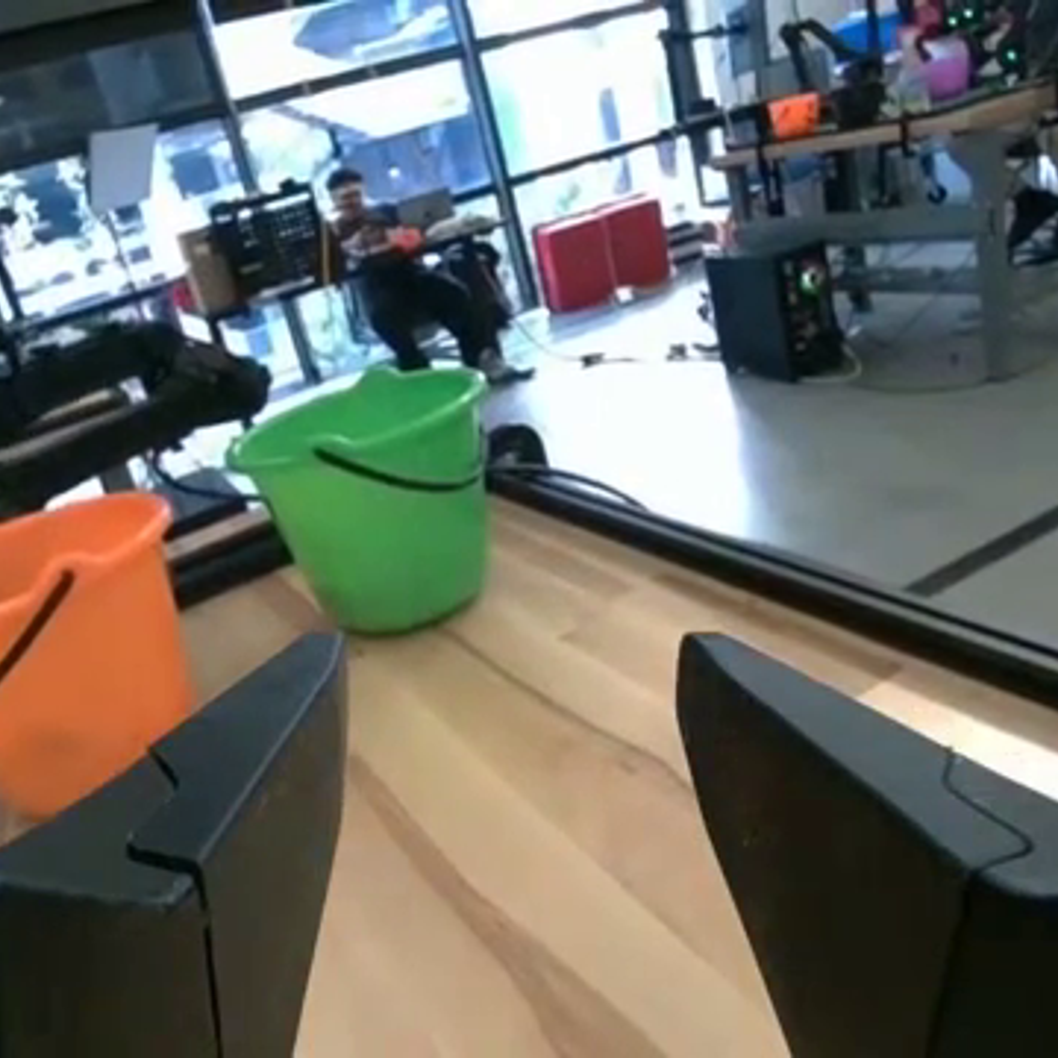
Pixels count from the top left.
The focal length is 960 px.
9 cm of clearance, enough for the green basket seen at column 360, row 465?

no

Give the 3D distance separating the green basket seen at column 360, row 465 and the orange basket seen at column 22, row 630. [centimeters]

18.8 cm

How far does the green basket seen at column 360, row 465 lie from the point of view of this shot? [centimeters]

52.1 cm

Quick one: depth of the orange basket seen at column 22, row 630? [centimeters]

43.2 cm

